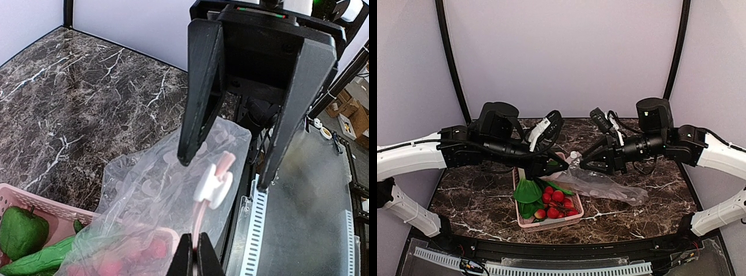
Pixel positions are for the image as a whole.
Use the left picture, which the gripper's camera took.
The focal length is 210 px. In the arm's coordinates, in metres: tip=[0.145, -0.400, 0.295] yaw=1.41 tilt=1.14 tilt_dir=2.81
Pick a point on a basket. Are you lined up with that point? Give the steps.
Basket: at (36, 198)
Where the gripper would land, going straight down: (146, 260)
Gap right in the image ≈ -0.168 m
Gap up in the image ≈ 0.059 m
Image right, in the arm's axes = (cos(yaw), sin(yaw)) = (cos(1.41), sin(1.41)) = (0.160, 0.987)
Image up, in the arm's axes = (-sin(yaw), cos(yaw)) = (-0.987, 0.160)
Move = gap right × image right + gap up × image up = -0.168 × (0.160, 0.987) + 0.059 × (-0.987, 0.160) = (-0.085, -0.156) m
New position = tip + move = (0.145, -0.400) + (-0.085, -0.156) = (0.060, -0.556) m
Length of the move = √((-0.085)² + (-0.156)²) = 0.178 m
Lined up (within 0.02 m)? 0.178 ≥ 0.02, so no
